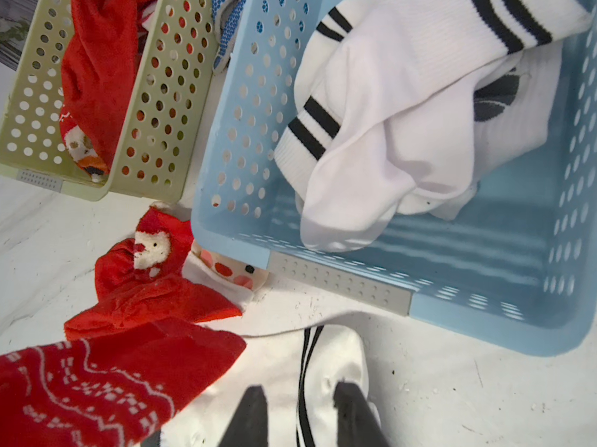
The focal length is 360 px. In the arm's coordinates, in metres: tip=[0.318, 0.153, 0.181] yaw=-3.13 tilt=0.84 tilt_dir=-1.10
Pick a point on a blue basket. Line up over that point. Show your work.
Blue basket: at (498, 275)
Going straight down, the gripper lands at: (410, 346)
Offset right in the image ~ 0.056 m
Offset up in the image ~ 0.041 m
Image right, in the arm's axes = (cos(yaw), sin(yaw)) = (cos(-3.13), sin(-3.13)) = (-1.000, -0.012)
Image up, in the arm's axes = (-sin(yaw), cos(yaw)) = (0.012, -1.000)
Move = offset right * image right + offset up * image up = 0.056 * (-1.000, -0.012) + 0.041 * (0.012, -1.000) = (-0.056, -0.042) m
Goal = tip + move = (0.318, 0.153) + (-0.056, -0.042) = (0.262, 0.111) m
Distance to move = sqrt((-0.056)**2 + (-0.042)**2) = 0.070 m
Already lined up (within 0.02 m)? 0.070 >= 0.02, so no
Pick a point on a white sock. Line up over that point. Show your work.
White sock: at (455, 26)
Going straight down, the gripper lands at: (410, 346)
Offset right in the image ~ 0.049 m
Offset up in the image ~ 0.174 m
Image right, in the arm's axes = (cos(yaw), sin(yaw)) = (cos(-3.13), sin(-3.13)) = (-1.000, -0.012)
Image up, in the arm's axes = (-sin(yaw), cos(yaw)) = (0.012, -1.000)
Move = offset right * image right + offset up * image up = 0.049 * (-1.000, -0.012) + 0.174 * (0.012, -1.000) = (-0.047, -0.175) m
Goal = tip + move = (0.318, 0.153) + (-0.047, -0.175) = (0.271, -0.022) m
Distance to move = sqrt((-0.047)**2 + (-0.175)**2) = 0.181 m
Already lined up (within 0.02 m)? 0.181 >= 0.02, so no
